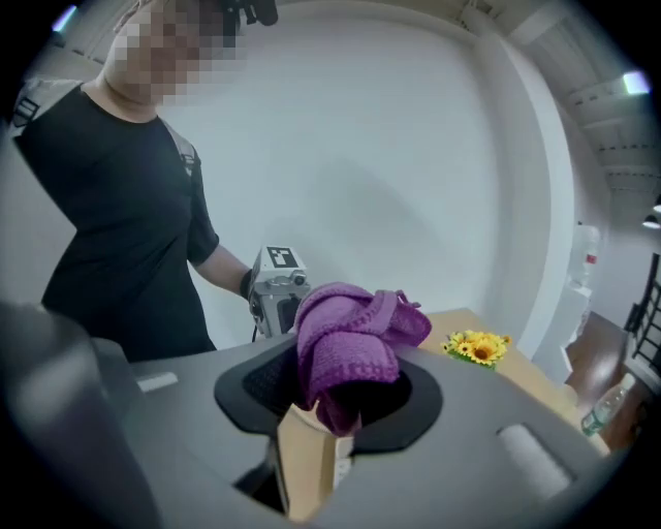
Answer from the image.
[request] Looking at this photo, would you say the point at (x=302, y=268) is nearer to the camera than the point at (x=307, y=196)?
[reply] yes
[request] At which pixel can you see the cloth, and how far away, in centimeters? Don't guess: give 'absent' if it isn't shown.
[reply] (x=346, y=338), 7.1 centimetres
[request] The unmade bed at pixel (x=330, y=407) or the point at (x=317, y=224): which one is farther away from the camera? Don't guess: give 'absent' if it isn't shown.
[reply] absent
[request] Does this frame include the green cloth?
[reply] no
